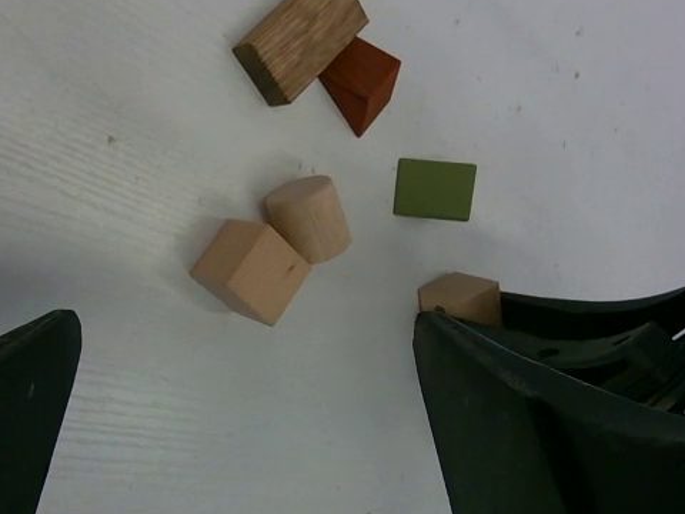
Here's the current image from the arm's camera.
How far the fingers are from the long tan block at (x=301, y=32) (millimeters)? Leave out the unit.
140
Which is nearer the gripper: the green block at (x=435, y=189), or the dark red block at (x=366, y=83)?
dark red block
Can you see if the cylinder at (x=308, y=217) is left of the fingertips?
no
